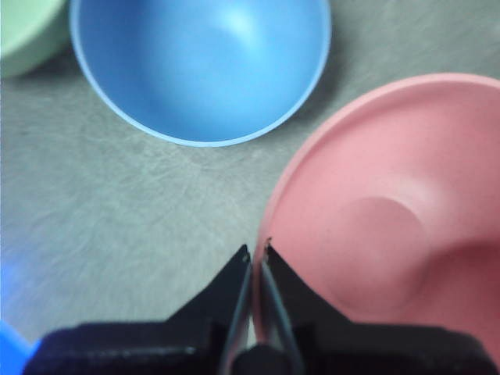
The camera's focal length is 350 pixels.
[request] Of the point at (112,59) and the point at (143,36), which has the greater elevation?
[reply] the point at (112,59)
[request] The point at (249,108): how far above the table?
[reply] 22 mm
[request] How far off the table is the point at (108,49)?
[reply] 49 mm
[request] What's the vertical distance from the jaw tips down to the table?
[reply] 140 mm
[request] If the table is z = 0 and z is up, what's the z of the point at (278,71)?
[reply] 28 mm
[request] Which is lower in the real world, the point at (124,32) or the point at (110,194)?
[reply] the point at (110,194)
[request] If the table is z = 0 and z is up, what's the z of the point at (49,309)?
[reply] 0 mm
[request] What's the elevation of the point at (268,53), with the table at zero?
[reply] 20 mm
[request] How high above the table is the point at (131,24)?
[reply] 30 mm
